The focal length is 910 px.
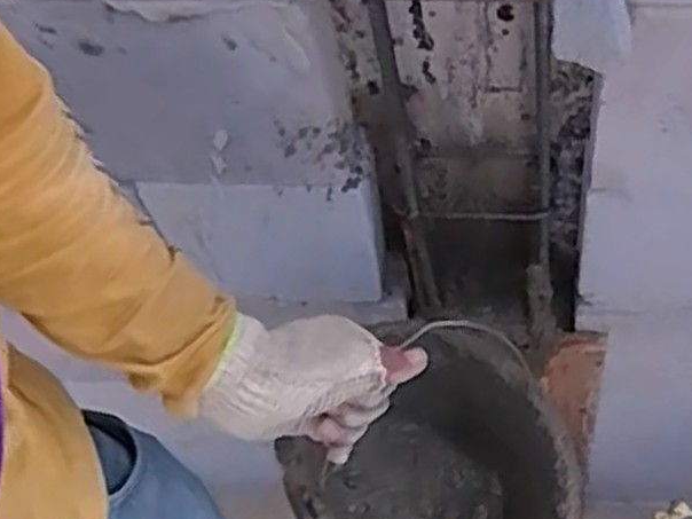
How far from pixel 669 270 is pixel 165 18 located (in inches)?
19.40

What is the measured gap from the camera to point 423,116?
0.816m

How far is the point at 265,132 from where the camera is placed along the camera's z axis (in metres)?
0.757

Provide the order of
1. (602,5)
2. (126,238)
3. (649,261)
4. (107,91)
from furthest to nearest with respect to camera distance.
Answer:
(649,261) > (107,91) > (602,5) > (126,238)

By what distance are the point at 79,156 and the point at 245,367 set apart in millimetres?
146

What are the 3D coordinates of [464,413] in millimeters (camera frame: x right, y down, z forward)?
(108, 140, 818)

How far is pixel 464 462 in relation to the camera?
0.836 meters

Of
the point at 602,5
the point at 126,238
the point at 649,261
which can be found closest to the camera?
the point at 126,238

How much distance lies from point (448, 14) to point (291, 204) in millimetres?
224

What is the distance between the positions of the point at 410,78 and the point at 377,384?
313 millimetres

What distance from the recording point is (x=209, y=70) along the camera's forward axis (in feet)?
2.312

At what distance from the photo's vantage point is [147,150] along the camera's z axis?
78.6 cm

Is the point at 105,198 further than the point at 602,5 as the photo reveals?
No

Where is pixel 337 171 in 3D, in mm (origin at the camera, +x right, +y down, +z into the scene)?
(-5, -75, 790)

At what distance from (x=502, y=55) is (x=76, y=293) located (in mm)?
402

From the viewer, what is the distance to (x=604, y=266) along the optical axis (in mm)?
833

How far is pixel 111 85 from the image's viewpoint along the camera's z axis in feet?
2.399

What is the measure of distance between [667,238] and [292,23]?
1.254 ft

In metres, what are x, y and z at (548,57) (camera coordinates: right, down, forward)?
(0.145, -0.145, 0.640)

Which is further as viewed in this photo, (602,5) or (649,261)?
(649,261)

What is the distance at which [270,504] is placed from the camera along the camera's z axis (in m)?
1.285

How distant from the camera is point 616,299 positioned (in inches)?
34.70
